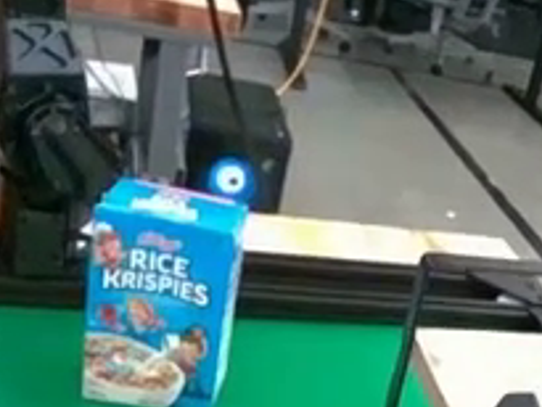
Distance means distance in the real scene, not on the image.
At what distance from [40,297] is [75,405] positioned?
0.361 ft

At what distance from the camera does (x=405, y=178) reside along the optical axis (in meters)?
3.404

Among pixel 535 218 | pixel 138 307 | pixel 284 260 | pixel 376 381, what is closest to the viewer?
pixel 138 307

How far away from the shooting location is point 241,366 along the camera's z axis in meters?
0.567

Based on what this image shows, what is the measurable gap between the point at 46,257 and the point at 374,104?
375.0 cm

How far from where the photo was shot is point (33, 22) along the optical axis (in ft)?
1.798

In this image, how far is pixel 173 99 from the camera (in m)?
1.939

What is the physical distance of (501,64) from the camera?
503.4cm

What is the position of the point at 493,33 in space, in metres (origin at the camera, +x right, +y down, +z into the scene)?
(1.286, -0.997, 4.965)

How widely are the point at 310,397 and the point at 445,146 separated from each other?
3.403 meters

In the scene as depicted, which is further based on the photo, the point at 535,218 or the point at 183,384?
the point at 535,218

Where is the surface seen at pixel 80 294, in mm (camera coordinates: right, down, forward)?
(-120, 61, 603)

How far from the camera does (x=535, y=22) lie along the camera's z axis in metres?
4.949

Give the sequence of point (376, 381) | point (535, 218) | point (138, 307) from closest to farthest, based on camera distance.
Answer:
1. point (138, 307)
2. point (376, 381)
3. point (535, 218)

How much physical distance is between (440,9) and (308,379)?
456.5 cm

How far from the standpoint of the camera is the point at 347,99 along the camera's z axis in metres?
4.279

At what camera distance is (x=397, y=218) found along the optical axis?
118.66 inches

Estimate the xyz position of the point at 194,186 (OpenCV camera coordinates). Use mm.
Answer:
(-168, -36, 2152)

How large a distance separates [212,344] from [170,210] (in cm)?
7.8

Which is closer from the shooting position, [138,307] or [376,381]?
[138,307]

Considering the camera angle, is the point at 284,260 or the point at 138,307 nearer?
the point at 138,307

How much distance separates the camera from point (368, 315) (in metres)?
0.636

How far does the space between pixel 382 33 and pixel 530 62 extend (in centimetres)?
91.0
